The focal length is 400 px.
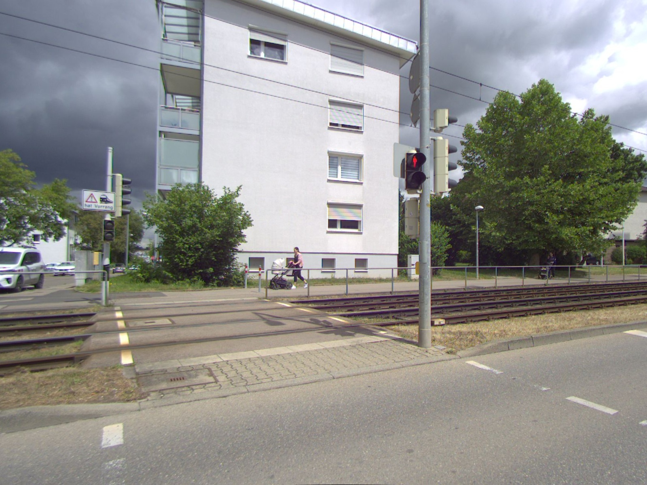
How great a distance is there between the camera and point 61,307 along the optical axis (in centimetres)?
1018

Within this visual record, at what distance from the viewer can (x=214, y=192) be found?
19195mm

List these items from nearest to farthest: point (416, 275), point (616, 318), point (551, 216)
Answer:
point (416, 275)
point (616, 318)
point (551, 216)

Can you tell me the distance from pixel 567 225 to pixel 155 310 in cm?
2516

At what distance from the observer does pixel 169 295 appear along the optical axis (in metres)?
12.4

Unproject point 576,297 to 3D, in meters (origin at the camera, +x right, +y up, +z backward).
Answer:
(9.19, -1.92, -13.96)

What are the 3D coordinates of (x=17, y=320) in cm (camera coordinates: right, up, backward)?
(-658, -161, -896)

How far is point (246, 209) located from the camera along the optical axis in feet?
64.2

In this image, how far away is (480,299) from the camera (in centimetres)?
1183

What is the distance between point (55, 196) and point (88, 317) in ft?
157

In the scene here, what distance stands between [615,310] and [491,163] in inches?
925

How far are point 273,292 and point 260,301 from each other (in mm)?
2324

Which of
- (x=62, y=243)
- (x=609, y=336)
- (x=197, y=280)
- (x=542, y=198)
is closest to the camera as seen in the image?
(x=609, y=336)

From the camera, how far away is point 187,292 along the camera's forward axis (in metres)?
13.1

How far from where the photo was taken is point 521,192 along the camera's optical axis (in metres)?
24.0

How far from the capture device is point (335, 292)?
13818mm

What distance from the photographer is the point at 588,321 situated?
303 inches

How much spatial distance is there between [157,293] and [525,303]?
38.0ft

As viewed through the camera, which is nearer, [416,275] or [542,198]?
[416,275]

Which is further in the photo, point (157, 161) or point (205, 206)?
point (157, 161)

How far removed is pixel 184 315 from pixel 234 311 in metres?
1.09

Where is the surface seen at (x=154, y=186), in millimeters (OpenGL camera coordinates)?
(-7714, 2442, -18729)

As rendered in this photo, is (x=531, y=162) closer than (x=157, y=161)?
No
